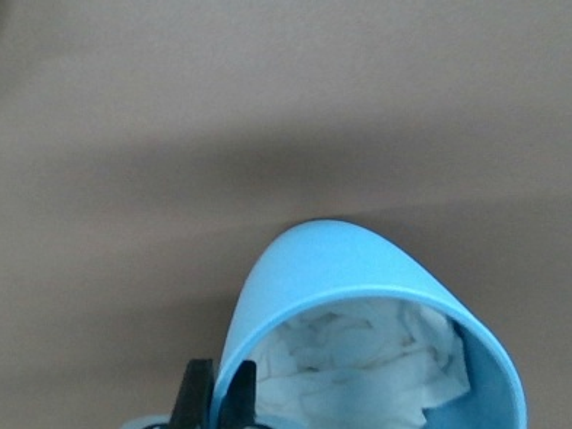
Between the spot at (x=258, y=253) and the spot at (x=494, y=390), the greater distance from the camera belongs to the spot at (x=258, y=253).
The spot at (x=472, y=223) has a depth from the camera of 237 millimetres.
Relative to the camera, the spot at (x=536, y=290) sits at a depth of 244 millimetres.
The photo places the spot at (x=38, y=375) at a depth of 255 millimetres.
